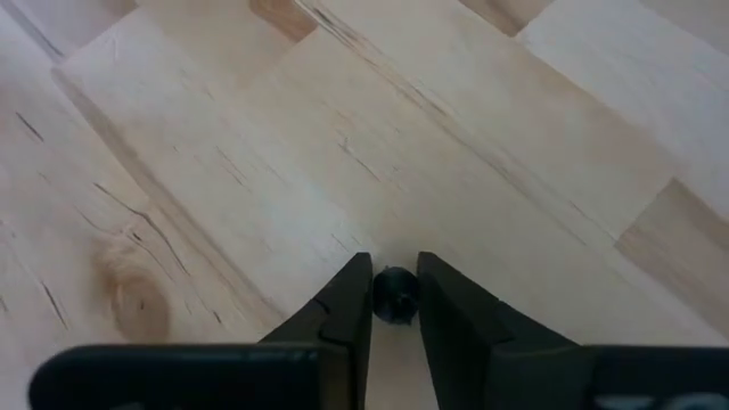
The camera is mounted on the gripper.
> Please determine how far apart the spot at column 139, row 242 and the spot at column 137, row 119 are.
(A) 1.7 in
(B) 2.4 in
A
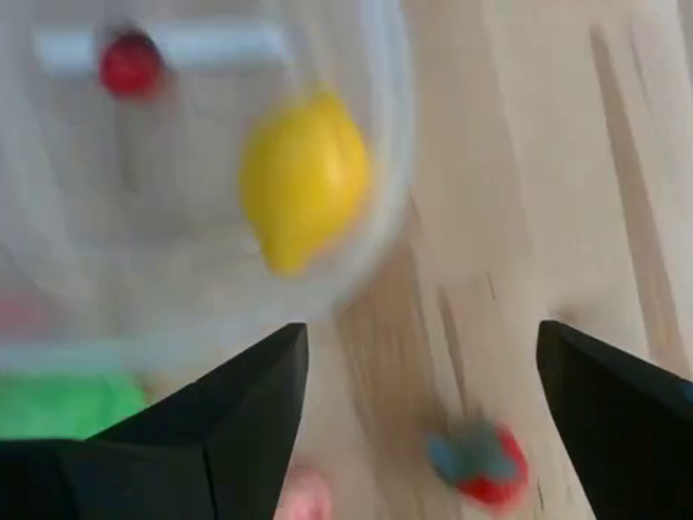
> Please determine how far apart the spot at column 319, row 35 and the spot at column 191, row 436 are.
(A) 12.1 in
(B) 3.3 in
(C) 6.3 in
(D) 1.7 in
C
